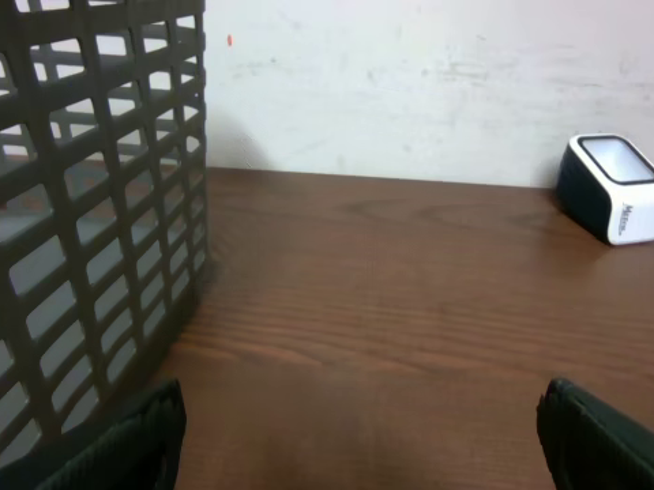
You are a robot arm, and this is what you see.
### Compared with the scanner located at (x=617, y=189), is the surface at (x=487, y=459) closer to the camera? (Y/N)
Y

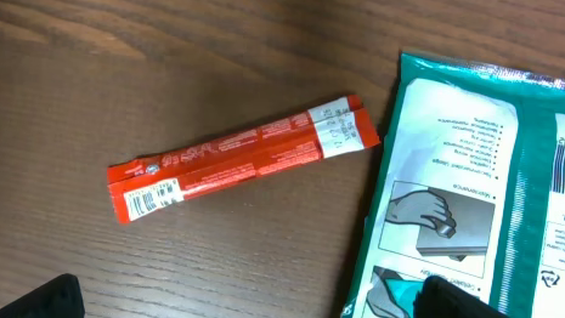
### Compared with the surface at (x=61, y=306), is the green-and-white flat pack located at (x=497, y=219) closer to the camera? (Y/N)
N

